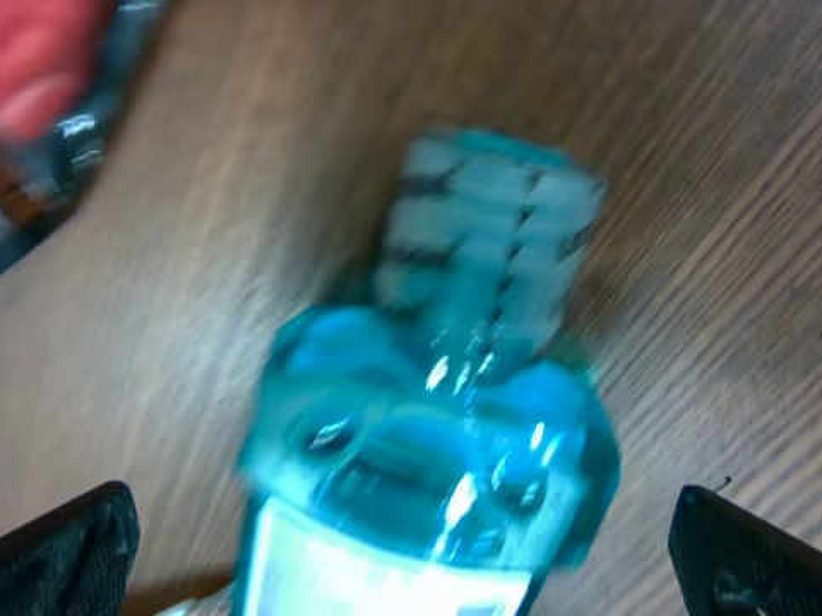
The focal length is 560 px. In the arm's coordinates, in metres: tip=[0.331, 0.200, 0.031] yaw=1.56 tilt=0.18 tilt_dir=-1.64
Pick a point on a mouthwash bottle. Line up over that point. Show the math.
Mouthwash bottle: at (430, 461)
Where the gripper would land: (407, 492)
Offset right in the picture ≈ 0.004 m
Offset up in the picture ≈ 0.006 m
Picture right, in the arm's axes = (cos(yaw), sin(yaw)) = (cos(1.56), sin(1.56)) = (0.011, 1.000)
Picture up, in the arm's axes = (-sin(yaw), cos(yaw)) = (-1.000, 0.011)
Move = offset right · picture right + offset up · picture up = 0.004 · (0.011, 1.000) + 0.006 · (-1.000, 0.011) = (-0.006, 0.004) m
Target = tip + move = (0.331, 0.200) + (-0.006, 0.004) = (0.325, 0.204) m
Distance to move = √((-0.006)² + 0.004²) = 0.007 m
Lined up already (within 0.02 m)? 0.007 < 0.02, so yes
